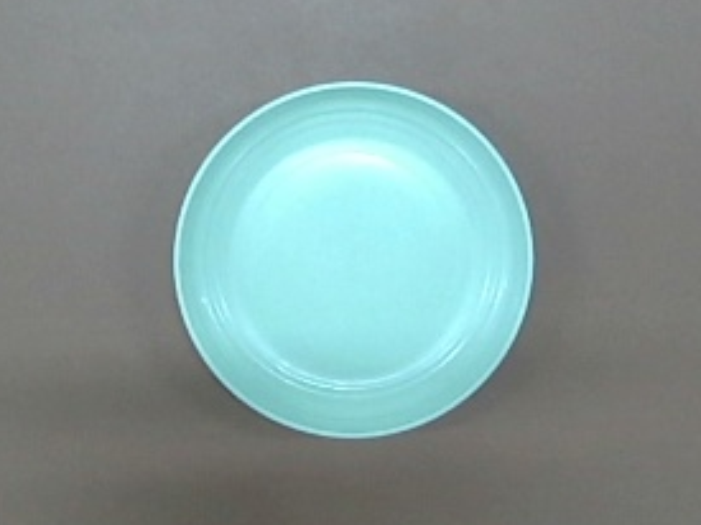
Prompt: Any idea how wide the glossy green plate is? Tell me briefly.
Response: 19.6 cm or so.

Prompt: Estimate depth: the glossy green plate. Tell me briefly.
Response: The glossy green plate sits about 56.2 cm away.

